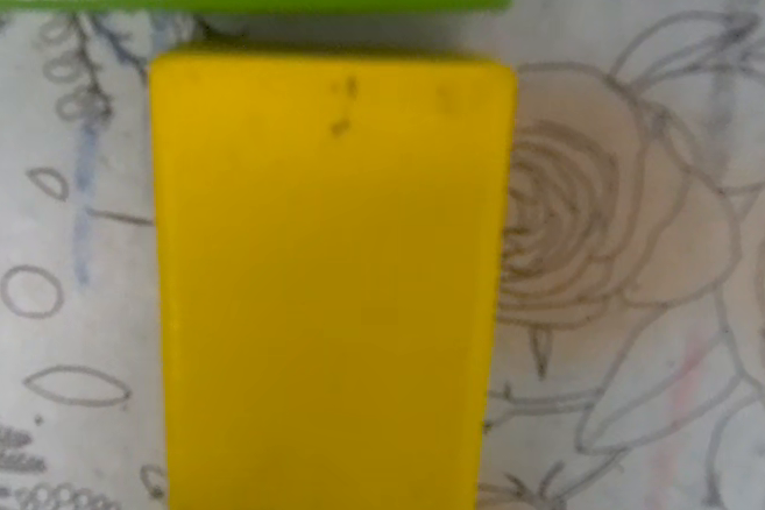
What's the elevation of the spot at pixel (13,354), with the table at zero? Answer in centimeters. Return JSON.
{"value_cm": 0.0}
